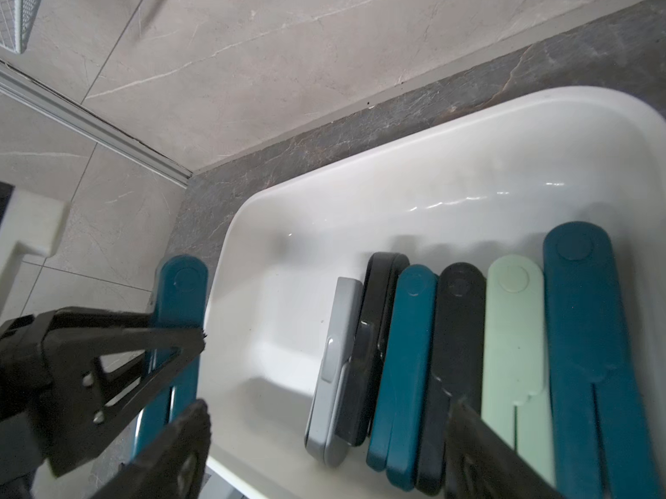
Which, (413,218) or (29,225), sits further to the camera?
(413,218)

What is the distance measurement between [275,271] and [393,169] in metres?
0.197

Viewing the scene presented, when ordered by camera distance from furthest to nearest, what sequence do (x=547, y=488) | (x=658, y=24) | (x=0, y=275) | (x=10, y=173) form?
(x=10, y=173)
(x=658, y=24)
(x=0, y=275)
(x=547, y=488)

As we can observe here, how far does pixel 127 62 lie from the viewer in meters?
0.437

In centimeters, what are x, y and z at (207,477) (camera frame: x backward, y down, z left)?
(-32.0, 23.8, 14.0)

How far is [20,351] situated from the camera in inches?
5.21

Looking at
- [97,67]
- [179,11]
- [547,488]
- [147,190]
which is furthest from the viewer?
[147,190]

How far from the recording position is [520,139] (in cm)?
18.0

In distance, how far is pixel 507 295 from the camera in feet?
0.584

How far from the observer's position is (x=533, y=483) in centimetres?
6.2

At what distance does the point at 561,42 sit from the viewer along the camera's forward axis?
0.786ft

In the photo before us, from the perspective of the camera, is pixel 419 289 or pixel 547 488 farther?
pixel 419 289

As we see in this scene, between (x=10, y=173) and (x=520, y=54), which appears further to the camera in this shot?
(x=10, y=173)

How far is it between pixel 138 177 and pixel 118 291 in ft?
0.823

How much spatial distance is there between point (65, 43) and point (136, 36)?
0.465 ft

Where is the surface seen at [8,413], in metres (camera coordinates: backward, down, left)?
(-0.129, 0.070, 0.147)

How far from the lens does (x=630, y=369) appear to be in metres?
0.138

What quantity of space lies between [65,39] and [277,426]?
586 millimetres

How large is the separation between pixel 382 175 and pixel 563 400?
0.178 meters

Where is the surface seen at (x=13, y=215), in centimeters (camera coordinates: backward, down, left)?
(-13.6, -1.5, 15.3)

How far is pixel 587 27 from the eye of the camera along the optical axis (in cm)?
23.1

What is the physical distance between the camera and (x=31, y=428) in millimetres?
128

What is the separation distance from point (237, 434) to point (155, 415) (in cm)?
12.7
